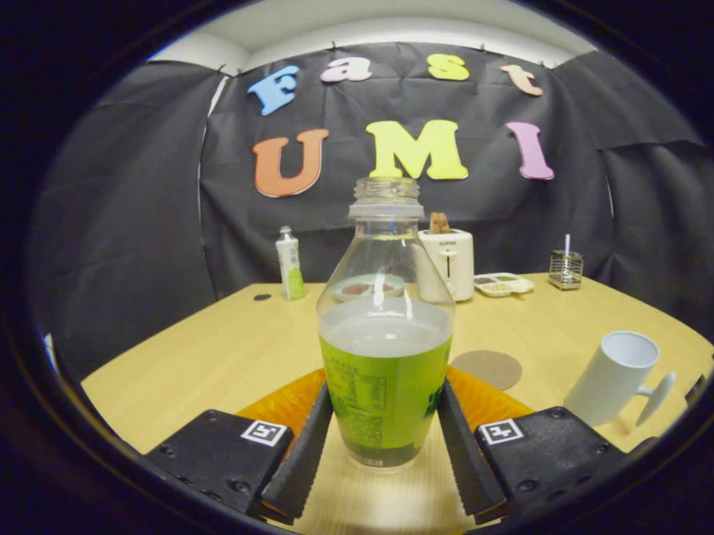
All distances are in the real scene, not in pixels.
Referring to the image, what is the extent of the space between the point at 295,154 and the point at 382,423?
0.96 m

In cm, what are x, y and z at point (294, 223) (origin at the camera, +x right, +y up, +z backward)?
(-23.0, 18.4, -83.9)

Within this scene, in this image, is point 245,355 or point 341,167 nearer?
point 245,355

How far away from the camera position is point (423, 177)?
0.75 m

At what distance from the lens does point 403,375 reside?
8.9 cm

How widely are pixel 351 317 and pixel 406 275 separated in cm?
3.0

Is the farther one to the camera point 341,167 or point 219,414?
point 341,167

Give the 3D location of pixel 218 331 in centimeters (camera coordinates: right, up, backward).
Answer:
(-29.9, -15.3, -43.0)

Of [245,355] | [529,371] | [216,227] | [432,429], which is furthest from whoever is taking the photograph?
[216,227]

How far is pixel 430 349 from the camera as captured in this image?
0.09 meters

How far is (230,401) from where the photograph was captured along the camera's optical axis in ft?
0.71

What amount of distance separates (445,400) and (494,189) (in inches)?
32.79

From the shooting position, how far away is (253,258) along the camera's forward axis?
87.6 centimetres

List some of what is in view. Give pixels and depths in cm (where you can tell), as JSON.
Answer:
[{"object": "tilted cup", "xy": [613, 377]}, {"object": "uncapped juice bottle", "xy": [384, 349], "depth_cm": 8.9}, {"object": "counter", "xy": [210, 357], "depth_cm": 32.3}, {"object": "small bottle", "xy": [290, 263], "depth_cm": 61.3}, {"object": "coaster", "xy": [486, 368], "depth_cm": 25.2}]

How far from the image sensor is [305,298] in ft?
2.13

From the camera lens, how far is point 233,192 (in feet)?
2.75

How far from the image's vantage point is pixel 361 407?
9.7 centimetres

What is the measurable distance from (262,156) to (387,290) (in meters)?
0.98
